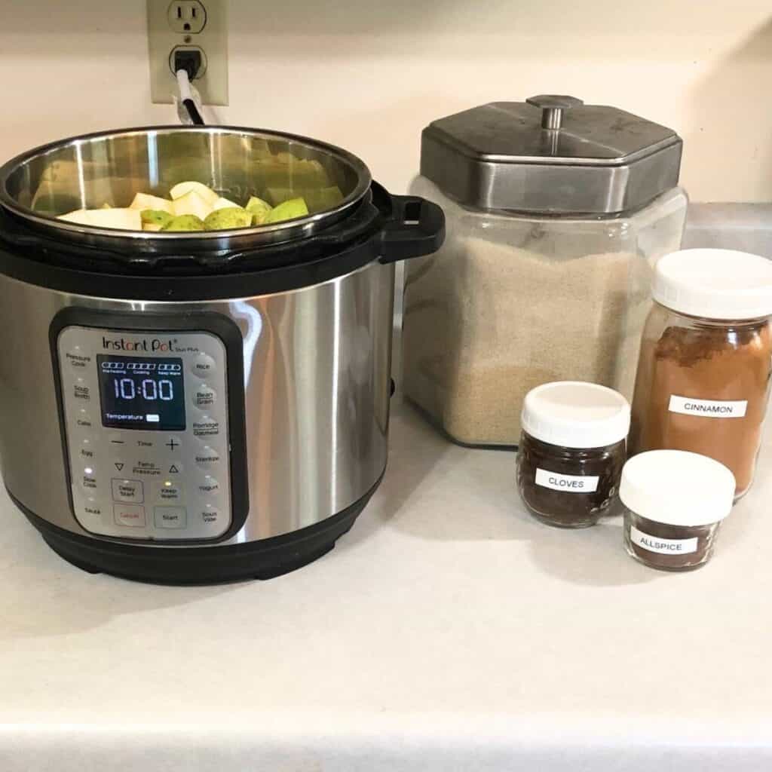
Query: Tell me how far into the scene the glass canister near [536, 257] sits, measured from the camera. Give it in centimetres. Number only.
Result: 114.8
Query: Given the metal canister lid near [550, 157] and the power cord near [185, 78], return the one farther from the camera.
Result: power cord
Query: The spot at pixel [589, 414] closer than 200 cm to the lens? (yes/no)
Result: Yes.
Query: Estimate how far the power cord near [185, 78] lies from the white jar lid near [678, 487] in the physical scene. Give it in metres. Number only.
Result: 0.538
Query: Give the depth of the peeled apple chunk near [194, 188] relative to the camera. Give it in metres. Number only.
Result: 1.141
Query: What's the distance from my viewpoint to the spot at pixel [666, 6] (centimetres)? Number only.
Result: 131.1
